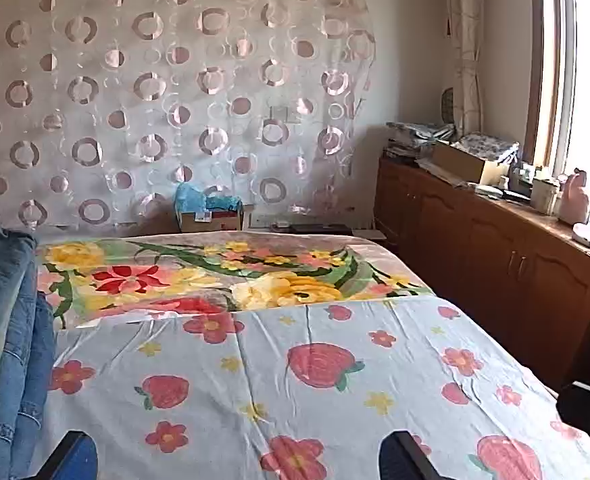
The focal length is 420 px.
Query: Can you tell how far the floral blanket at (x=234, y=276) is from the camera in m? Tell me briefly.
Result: Estimated at 1.23 meters.
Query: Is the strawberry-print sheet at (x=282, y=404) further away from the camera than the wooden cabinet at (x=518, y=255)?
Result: No
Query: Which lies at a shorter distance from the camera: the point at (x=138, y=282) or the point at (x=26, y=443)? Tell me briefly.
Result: Going with the point at (x=26, y=443).
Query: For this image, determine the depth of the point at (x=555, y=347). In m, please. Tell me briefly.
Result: Roughly 1.31 meters from the viewpoint.
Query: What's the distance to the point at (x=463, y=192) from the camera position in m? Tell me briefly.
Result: Estimated at 1.78 meters.
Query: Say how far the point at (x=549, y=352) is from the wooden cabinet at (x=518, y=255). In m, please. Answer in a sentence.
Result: My estimate is 0.39 meters.
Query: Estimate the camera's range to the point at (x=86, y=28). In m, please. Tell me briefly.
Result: Roughly 1.70 meters from the viewpoint.
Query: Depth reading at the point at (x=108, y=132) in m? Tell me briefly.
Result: 1.93 meters or so.
